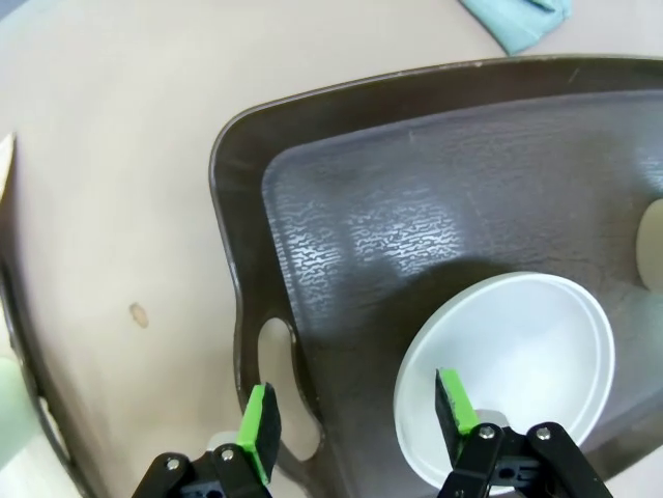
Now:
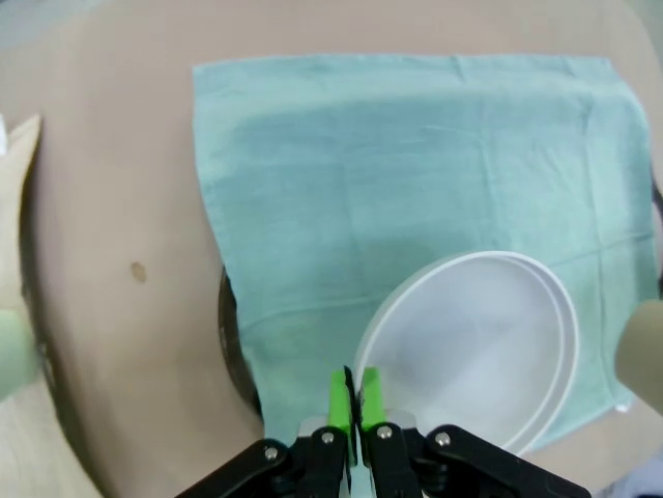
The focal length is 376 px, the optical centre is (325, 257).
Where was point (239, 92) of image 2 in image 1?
[259, 71]
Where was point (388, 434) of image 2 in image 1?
on the gripper
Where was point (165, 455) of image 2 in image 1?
out of view
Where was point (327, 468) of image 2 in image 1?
on the gripper
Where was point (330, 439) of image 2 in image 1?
on the gripper
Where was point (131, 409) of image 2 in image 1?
hidden
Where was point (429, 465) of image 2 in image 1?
on the gripper
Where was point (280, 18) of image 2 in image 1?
out of view
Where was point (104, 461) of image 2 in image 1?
out of view
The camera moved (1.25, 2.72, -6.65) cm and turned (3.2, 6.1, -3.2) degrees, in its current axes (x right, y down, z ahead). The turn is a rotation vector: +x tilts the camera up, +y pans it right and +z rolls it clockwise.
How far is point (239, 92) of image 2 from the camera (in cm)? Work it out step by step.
Same point in image 1: (259, 71)
Lens distortion: too large to triangulate
Estimated depth ≈ 23.8 cm
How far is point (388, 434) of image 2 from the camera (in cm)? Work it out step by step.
Same point in image 1: it moves with the camera, so can't triangulate
Estimated depth ≈ 10.2 cm
